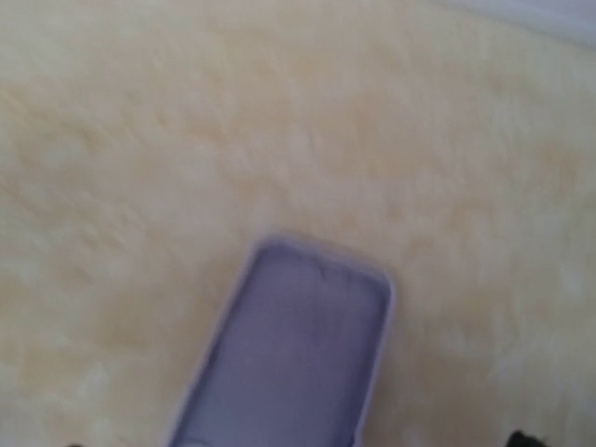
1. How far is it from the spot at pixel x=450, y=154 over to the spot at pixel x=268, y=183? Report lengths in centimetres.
Close to 12.1 cm.
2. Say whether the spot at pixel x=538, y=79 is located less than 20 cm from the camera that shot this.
No.
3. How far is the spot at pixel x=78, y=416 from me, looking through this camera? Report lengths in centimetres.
Its depth is about 19.0 cm.
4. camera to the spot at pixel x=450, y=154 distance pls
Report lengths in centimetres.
29.7 cm.
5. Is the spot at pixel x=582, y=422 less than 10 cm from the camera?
No.
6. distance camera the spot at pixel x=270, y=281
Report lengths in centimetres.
I'd estimate 23.5 cm.
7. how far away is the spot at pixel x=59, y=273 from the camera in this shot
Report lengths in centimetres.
I'd estimate 22.4 cm.
